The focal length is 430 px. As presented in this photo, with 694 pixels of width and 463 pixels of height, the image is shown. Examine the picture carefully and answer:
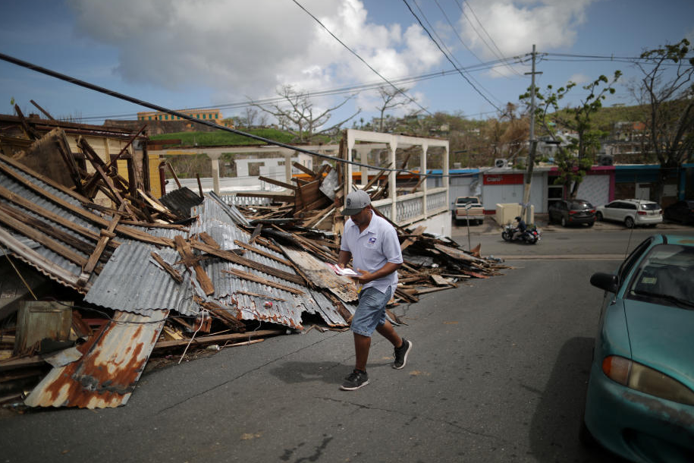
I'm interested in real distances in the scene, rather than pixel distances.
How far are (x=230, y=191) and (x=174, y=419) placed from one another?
14.6 m

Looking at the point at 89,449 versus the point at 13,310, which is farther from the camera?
the point at 13,310

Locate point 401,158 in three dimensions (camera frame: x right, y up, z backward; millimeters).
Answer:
(5975, 8031, -46997)

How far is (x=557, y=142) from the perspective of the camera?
29.2m

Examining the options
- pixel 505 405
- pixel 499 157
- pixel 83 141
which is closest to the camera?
pixel 505 405

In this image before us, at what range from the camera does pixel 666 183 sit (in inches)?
1329

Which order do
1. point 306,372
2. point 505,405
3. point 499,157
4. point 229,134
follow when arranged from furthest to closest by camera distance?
1. point 229,134
2. point 499,157
3. point 306,372
4. point 505,405

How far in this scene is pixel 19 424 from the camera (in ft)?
11.9

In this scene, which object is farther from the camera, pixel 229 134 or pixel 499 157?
pixel 229 134

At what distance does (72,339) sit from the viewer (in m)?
4.60

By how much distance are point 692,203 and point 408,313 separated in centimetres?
2865

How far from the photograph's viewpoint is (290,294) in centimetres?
678

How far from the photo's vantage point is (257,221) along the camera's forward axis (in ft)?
29.0

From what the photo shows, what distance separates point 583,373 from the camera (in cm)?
477

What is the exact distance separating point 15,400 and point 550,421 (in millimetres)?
4861

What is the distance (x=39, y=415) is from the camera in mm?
3797

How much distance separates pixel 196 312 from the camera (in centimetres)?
568

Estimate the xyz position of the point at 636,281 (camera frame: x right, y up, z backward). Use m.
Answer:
(2.76, -0.47, -4.10)

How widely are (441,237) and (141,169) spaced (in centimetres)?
1126

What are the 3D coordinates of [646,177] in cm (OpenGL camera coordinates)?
(2381, 431, -3426)

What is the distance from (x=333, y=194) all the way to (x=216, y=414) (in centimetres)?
849

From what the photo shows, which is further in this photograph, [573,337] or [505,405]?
[573,337]

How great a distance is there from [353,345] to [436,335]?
1341 mm
